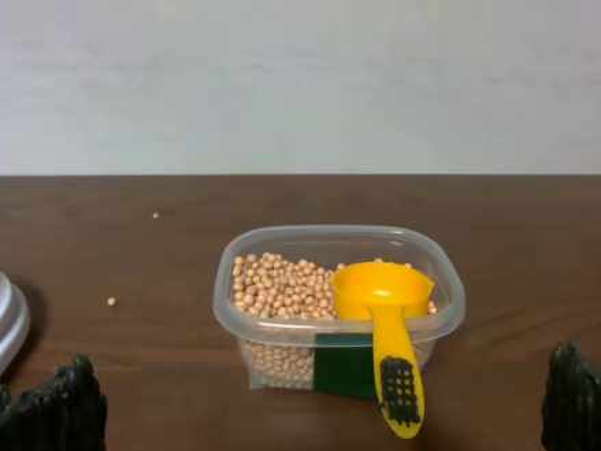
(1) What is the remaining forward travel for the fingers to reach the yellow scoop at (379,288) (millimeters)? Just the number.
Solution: 203
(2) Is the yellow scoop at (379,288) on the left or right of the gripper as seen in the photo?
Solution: right
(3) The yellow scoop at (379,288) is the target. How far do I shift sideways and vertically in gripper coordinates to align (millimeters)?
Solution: right by 46 / down by 88
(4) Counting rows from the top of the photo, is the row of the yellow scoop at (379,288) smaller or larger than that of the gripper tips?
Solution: smaller
